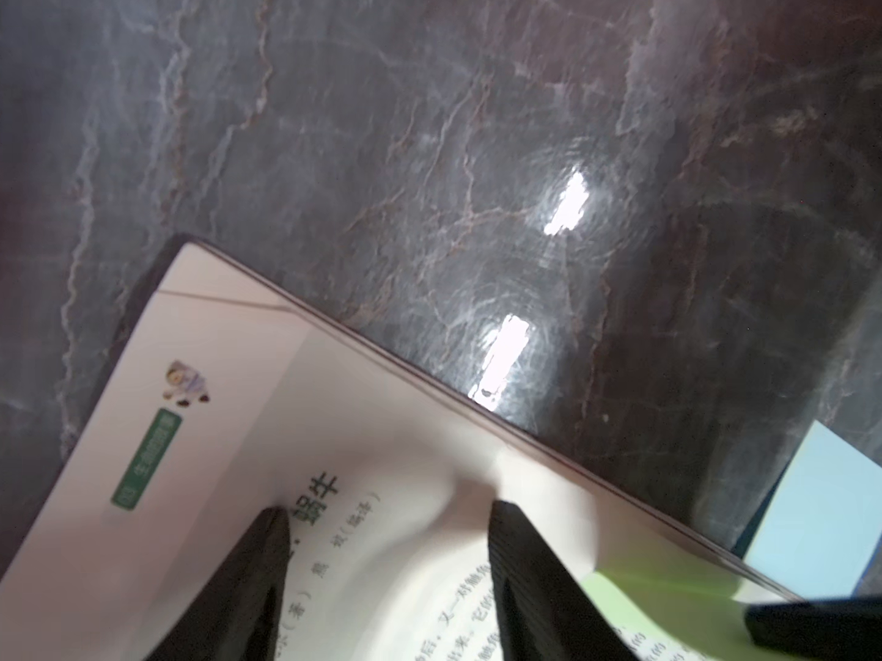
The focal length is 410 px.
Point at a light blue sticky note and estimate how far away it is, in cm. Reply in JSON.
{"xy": [823, 512], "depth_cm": 13.3}
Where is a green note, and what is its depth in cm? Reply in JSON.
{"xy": [651, 594], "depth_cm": 12.0}
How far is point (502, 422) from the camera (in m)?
0.106
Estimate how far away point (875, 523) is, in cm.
13.9
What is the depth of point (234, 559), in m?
0.076
